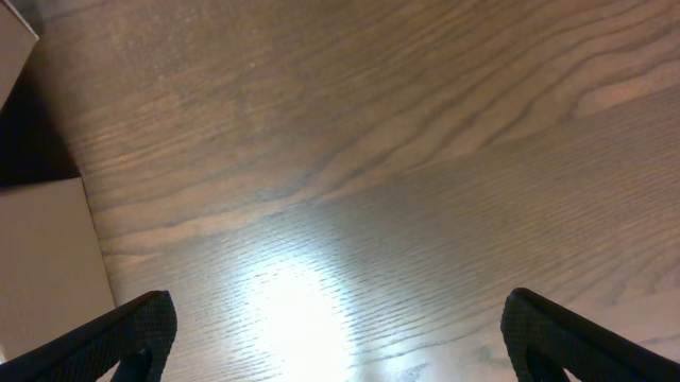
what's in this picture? A brown wood-grain surface with a bright glare spot, plain tan flat-sided shapes at the left edge, and two dark gripper fingers at the bottom corners.
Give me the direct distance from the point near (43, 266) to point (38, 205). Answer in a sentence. A string stretched from the point near (43, 266) to point (38, 205) would measure 1.7 in.
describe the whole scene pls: The camera looks at a mostly bare brown surface with wood grain and a bright reflection near the bottom. Plain tan pieces that look like cardboard sit along the left edge with a dark gap between them. Black gripper fingers poke in from both lower corners.
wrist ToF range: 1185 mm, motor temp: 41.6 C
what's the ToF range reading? 1185 mm
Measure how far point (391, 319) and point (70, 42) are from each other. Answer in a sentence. The distance of point (391, 319) from point (70, 42) is about 13.6 in.
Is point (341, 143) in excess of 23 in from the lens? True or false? false
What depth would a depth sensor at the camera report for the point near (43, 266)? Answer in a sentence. The point near (43, 266) appears at a camera distance of 9.1 in.
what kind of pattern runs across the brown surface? wavy wood grain
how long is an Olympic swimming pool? 50 metres
